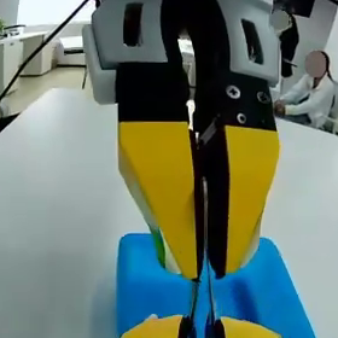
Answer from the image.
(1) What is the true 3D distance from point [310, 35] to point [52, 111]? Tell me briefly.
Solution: I'd say 449.7 cm.
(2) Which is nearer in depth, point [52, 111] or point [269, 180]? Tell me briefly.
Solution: Should be point [269, 180].
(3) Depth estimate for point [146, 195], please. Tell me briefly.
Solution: I'd say 7.1 cm.
